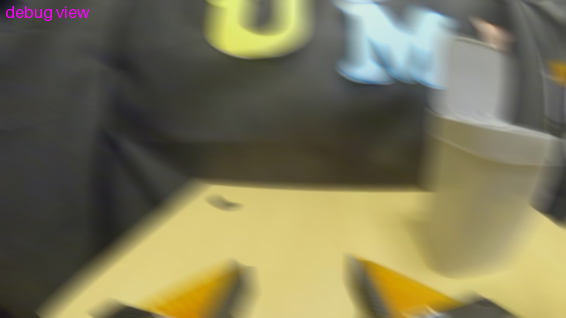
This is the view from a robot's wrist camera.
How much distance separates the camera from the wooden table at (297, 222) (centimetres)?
56.4 centimetres
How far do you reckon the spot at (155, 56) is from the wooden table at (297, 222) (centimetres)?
82.8 centimetres
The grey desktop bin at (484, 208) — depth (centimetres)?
24.9 centimetres
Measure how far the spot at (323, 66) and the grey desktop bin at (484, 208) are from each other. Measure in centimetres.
59.0 centimetres
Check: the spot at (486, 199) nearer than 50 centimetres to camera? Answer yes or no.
Yes
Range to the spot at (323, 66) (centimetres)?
63.5 centimetres
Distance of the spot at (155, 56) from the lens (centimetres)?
69.7 centimetres
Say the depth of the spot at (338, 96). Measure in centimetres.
65.6 centimetres
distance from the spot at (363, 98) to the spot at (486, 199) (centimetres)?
49.2 centimetres
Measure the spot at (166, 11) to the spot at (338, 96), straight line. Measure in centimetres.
76.5 centimetres
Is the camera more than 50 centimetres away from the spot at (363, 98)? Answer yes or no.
Yes
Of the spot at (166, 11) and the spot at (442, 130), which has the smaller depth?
The spot at (442, 130)
